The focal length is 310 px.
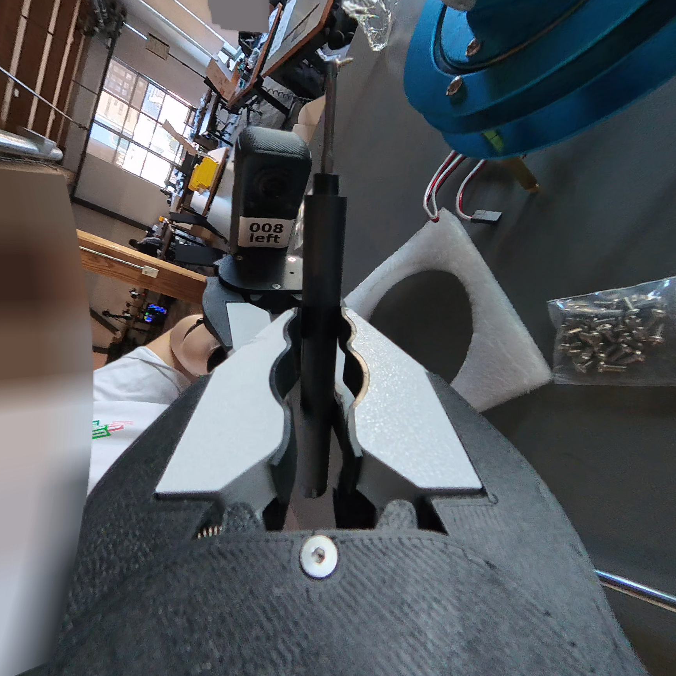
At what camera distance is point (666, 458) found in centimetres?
11.1

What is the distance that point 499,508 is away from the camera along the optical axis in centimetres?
6.2

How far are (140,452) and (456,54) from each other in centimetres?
17.6

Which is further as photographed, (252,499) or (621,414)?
(621,414)

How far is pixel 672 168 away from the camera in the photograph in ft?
0.422

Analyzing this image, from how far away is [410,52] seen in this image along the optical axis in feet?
0.503

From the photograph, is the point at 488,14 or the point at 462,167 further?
the point at 462,167

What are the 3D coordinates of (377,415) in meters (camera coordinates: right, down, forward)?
(0.010, 0.020, 0.081)

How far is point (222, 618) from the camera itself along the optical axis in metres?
0.043

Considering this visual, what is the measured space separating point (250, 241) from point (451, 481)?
0.212 m

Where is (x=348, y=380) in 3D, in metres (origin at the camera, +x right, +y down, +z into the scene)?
(0.003, 0.015, 0.109)

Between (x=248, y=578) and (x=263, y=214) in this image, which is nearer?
(x=248, y=578)

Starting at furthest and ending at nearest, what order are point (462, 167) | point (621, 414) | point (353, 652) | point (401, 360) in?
point (462, 167), point (621, 414), point (401, 360), point (353, 652)

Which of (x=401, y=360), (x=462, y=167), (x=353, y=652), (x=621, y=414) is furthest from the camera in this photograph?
(x=462, y=167)

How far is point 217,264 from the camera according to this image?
0.219 meters

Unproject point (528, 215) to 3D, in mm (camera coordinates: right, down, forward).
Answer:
(98, -64, 168)

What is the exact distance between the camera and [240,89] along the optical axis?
3414 millimetres

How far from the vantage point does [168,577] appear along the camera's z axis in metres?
0.047

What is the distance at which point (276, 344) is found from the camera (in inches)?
4.19

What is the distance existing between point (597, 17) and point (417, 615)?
0.145 m

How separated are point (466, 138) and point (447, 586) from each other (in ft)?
0.544

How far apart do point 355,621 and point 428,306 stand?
177 mm
